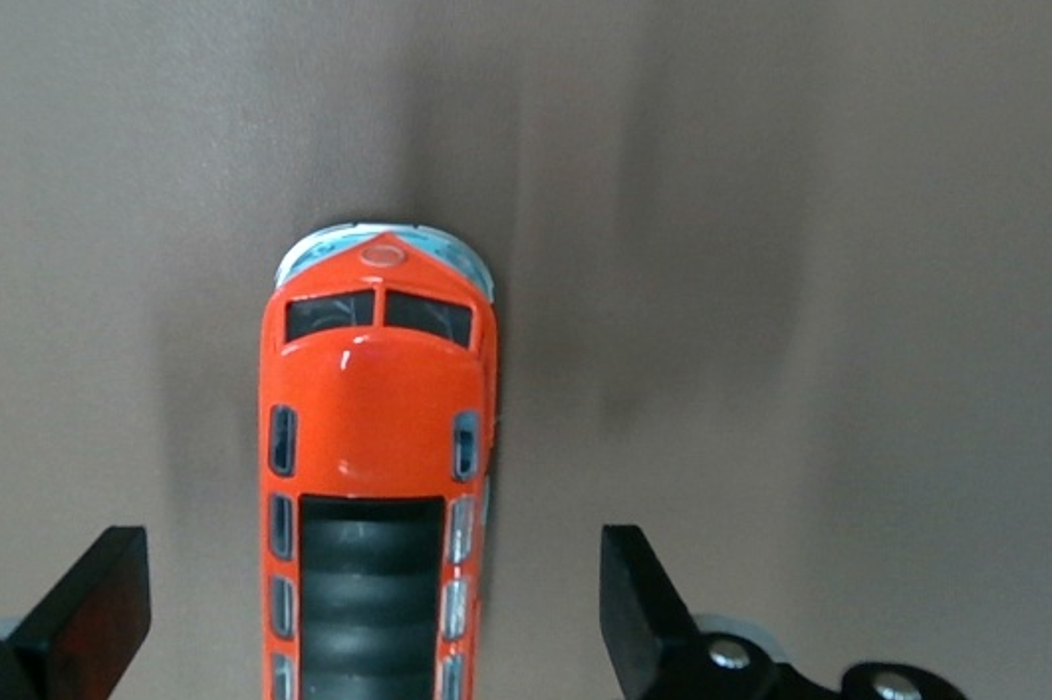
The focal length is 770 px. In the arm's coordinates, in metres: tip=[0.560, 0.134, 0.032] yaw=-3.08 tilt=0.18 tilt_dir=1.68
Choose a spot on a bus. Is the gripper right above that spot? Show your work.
Bus: at (374, 468)
Where the gripper would land: (376, 541)
Error right in the image ≈ 0.001 m
Error up in the image ≈ 0.026 m
Image right, in the arm's axes = (cos(yaw), sin(yaw)) = (cos(-3.08), sin(-3.08)) = (-0.998, -0.062)
Image up, in the arm's axes = (-sin(yaw), cos(yaw)) = (0.062, -0.998)
Move = error right * image right + error up * image up = 0.001 * (-0.998, -0.062) + 0.026 * (0.062, -0.998) = (0.001, -0.026) m
New position = tip + move = (0.560, 0.134) + (0.001, -0.026) = (0.561, 0.108) m
Distance to move = sqrt(0.001^2 + (-0.026)^2) = 0.026 m
Lined up (within 0.02 m)? 0.026 >= 0.02, so no
